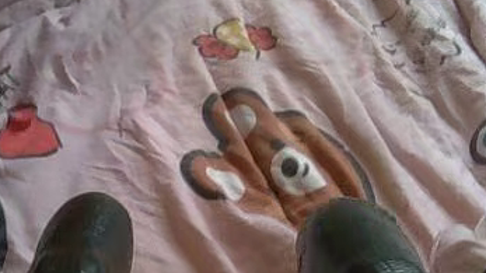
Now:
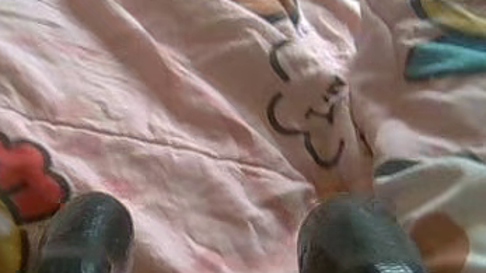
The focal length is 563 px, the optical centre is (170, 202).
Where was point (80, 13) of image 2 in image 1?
[183, 244]
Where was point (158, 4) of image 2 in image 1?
[250, 241]
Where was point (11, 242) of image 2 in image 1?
out of view
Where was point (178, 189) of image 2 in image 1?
out of view
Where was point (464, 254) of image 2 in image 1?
out of view
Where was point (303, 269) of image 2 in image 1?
on the gripper
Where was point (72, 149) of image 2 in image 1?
out of view
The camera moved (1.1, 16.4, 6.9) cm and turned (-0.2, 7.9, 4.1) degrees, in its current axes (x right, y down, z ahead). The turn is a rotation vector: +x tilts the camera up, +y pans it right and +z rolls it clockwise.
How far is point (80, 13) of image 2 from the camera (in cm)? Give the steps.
Same point in image 1: (183, 244)
Lens distortion: small
Without the rotation = (183, 244) rotated by (0.2, -7.9, -4.1) degrees = (108, 244)
Parallax in y = 244 − 13 = 231 px
Pixels from centre = 244 − 202 = 42 px
Depth = (focal length × move down − pixels from centre × move ahead) ÷ parallax = (563 × 16.4 − 42 × 6.9) ÷ 231 = (9233.2 − 289.8) ÷ 231 = 8943.4 ÷ 231 = 38.7 cm
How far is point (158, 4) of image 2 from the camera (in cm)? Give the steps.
Same point in image 1: (250, 241)
Lens distortion: small
Without the rotation = (250, 241) rotated by (0.2, -7.9, -4.1) degrees = (174, 236)
Parallax in y = 236 − 4 = 232 px
Pixels from centre = 236 − 202 = 34 px
Depth = (focal length × move down − pixels from centre × move ahead) ÷ parallax = (563 × 16.4 − 34 × 6.9) ÷ 232 = (9233.2 − 234.6) ÷ 232 = 8998.6 ÷ 232 = 38.8 cm
